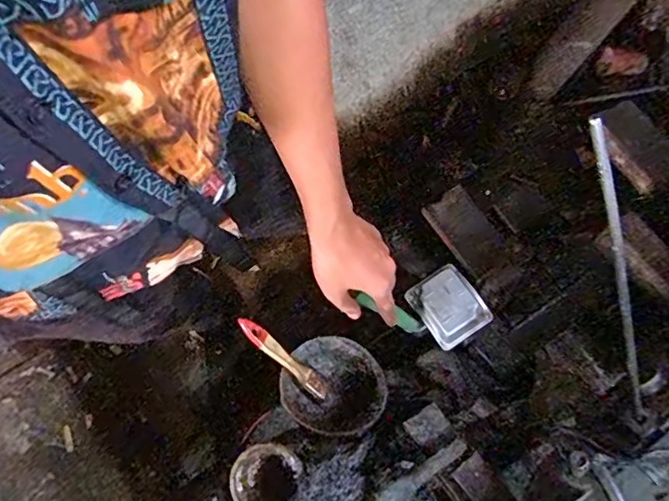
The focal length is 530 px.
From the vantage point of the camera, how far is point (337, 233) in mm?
488

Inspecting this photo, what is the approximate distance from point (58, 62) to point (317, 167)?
0.781 feet

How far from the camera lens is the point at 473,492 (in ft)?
1.760

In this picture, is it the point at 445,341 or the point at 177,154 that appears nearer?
the point at 177,154

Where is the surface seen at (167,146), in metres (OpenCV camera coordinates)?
(-0.099, -0.061, 0.314)

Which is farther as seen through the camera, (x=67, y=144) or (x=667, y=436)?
(x=667, y=436)

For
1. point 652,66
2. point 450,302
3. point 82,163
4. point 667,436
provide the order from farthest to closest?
point 652,66
point 450,302
point 667,436
point 82,163

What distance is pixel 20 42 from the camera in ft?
0.737

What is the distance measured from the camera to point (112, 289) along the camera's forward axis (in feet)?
1.637

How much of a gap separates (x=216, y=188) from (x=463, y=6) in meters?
0.878

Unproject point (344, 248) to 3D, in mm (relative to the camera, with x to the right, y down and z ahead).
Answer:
(10, -2, 499)

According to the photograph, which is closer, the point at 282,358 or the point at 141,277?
the point at 141,277

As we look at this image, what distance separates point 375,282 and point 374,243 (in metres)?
0.040

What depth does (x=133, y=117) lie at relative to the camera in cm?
28.2

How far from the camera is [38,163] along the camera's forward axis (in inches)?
10.43

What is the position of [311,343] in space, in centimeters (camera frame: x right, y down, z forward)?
(-2.8, 11.6, 65.8)

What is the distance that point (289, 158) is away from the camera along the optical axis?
44.9cm

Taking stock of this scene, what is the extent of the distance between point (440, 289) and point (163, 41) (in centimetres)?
43.6

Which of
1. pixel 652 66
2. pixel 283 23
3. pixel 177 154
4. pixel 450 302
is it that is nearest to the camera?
pixel 177 154

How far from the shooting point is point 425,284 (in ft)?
2.089

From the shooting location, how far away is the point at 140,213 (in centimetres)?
35.7

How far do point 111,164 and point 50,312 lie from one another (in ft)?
0.785
